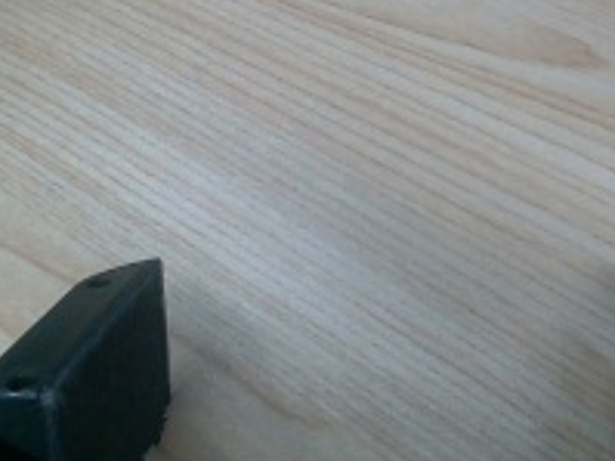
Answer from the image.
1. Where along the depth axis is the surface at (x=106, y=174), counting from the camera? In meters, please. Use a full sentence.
The surface at (x=106, y=174) lies at roughly 0.126 meters from the camera.
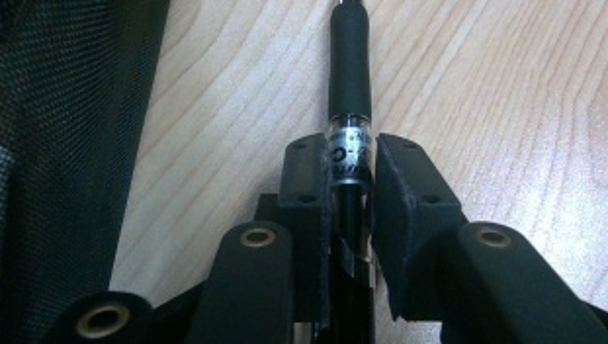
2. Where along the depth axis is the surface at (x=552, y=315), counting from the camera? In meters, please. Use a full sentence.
The surface at (x=552, y=315) lies at roughly 0.055 meters from the camera.
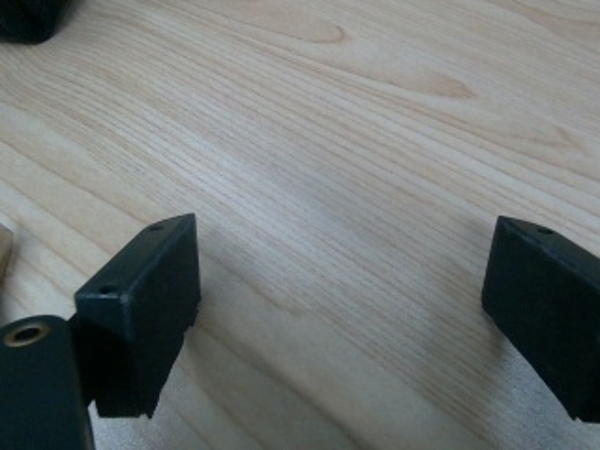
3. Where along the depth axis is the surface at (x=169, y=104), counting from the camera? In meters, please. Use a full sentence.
The surface at (x=169, y=104) lies at roughly 0.135 meters from the camera.
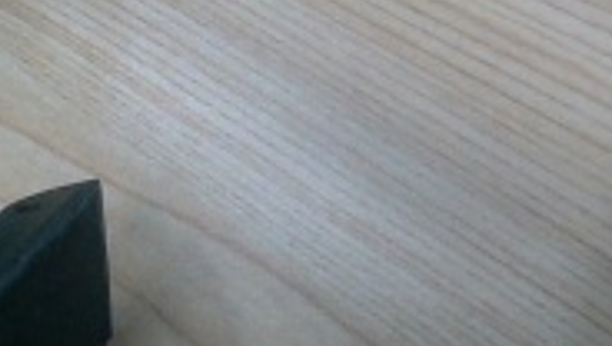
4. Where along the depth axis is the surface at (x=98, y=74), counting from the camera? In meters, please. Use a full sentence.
The surface at (x=98, y=74) lies at roughly 0.125 meters from the camera.
